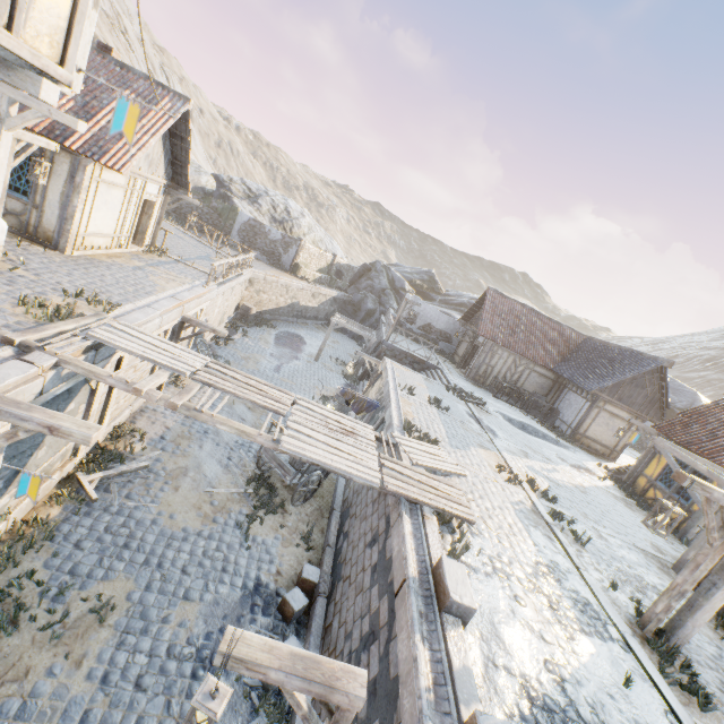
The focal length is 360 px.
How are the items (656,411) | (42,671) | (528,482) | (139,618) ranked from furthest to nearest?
(656,411) > (528,482) > (139,618) > (42,671)

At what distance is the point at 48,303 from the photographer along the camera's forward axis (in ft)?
25.8

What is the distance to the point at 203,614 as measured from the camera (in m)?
6.77

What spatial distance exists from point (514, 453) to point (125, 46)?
78.1 meters

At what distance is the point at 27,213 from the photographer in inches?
415

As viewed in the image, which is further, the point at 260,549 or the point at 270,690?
the point at 260,549

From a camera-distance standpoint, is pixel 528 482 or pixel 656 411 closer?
pixel 528 482

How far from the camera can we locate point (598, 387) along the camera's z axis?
62.5 ft

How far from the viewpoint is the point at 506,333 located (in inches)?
932

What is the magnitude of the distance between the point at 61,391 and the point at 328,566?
662 cm

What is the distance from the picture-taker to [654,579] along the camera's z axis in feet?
29.5

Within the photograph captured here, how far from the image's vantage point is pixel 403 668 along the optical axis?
169 inches

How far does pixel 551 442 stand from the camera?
17891 mm

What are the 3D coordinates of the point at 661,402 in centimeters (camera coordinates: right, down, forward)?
(1612, 216, 1950)

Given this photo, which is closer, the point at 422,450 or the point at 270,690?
the point at 270,690

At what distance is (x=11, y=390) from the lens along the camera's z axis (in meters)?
5.13

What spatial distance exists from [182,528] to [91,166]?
10.5 m

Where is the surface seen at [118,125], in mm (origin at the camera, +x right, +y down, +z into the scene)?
(-2894, -2813, 4297)

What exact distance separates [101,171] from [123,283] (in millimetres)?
3461

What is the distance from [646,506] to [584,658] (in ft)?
38.6

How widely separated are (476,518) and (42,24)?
9635mm

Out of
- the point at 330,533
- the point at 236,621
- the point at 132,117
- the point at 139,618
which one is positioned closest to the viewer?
the point at 132,117

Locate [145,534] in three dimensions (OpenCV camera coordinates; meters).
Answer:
(-4.60, 3.66, 7.69)
